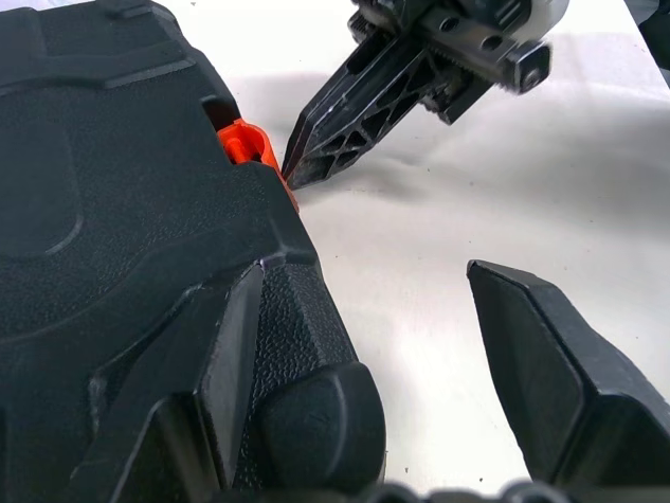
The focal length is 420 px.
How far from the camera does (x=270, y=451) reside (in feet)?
0.258

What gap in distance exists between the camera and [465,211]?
0.614 ft

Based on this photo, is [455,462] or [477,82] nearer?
[455,462]

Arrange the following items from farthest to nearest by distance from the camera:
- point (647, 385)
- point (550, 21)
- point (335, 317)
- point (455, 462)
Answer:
point (550, 21) → point (455, 462) → point (335, 317) → point (647, 385)

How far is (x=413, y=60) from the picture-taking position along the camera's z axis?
0.151 m

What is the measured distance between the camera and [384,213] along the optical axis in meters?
0.185

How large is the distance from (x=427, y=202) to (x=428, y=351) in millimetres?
71

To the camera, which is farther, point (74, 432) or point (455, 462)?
point (455, 462)

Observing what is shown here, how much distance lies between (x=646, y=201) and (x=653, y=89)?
0.340ft

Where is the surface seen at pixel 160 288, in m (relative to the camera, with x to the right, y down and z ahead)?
(-0.041, 0.009, 0.098)

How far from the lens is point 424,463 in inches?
4.95

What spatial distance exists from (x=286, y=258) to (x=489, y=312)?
0.165 feet

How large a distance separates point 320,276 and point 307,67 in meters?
0.184

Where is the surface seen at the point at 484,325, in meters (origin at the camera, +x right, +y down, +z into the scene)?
(0.036, 0.018, 0.100)

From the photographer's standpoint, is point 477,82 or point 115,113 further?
point 477,82

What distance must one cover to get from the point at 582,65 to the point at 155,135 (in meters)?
0.265

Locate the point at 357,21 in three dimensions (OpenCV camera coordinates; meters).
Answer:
(0.009, -0.095, 0.170)

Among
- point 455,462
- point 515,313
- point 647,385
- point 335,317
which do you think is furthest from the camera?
point 455,462

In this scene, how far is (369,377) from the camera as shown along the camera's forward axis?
9.0cm

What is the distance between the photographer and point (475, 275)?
4.13 inches

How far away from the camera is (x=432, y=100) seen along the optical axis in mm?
177

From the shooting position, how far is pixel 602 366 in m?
0.063

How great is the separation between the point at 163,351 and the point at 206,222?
4.8 cm
